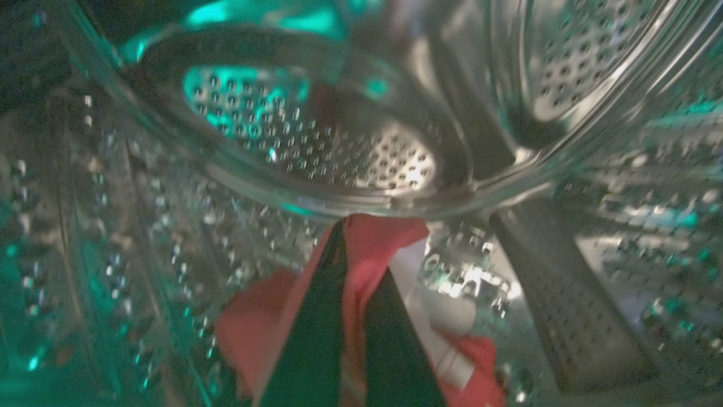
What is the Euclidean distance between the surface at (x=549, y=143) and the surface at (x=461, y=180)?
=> approximately 9.3cm
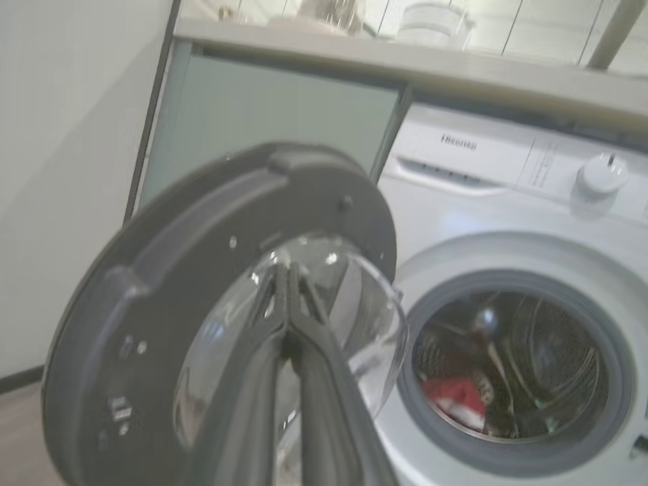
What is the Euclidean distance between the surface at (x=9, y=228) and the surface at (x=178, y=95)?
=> approximately 44.1cm
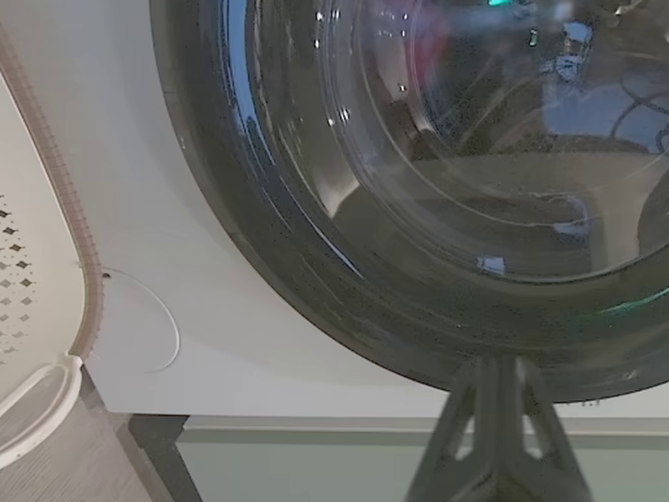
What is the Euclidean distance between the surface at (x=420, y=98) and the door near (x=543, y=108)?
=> approximately 9.0cm
